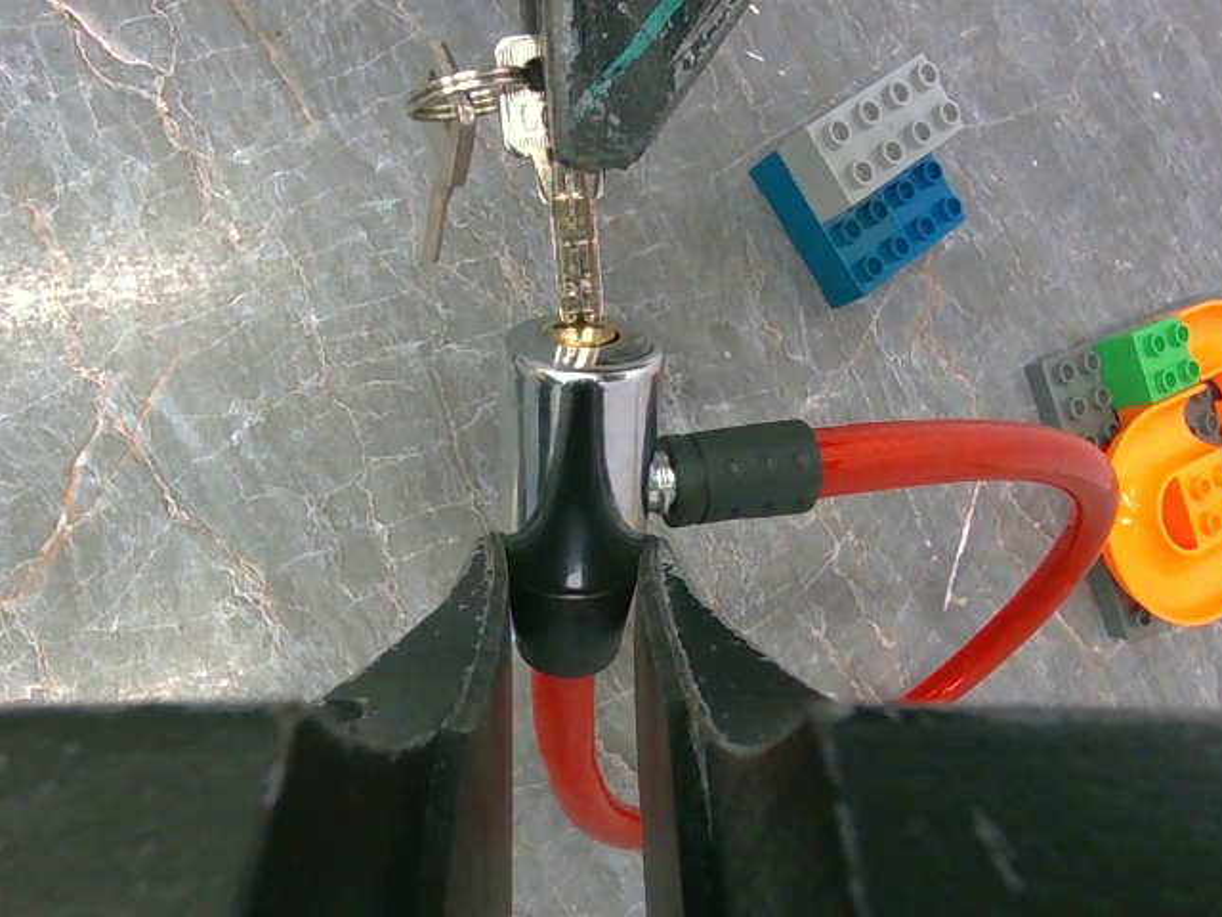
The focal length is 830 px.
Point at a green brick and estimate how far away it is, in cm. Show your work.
Pixel: (1148, 362)
Edge pixels: (1138, 328), (1159, 399)
Apparent size = sqrt((1159 - 1138)^2 + (399 - 328)^2) = 74 px
Actual size: about 3.2 cm
Depth = focal length * actual size / apparent size = 830 * 3.2 / 74 = 35.9 cm
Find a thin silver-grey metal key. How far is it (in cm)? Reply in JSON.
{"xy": [571, 249], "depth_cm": 12.2}
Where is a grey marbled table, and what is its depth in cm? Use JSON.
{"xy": [71, 381], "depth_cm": 23.2}
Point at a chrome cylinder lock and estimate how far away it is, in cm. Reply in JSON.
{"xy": [583, 432], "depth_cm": 12.0}
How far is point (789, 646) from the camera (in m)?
0.307
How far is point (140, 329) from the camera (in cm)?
24.0
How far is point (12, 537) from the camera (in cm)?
22.4
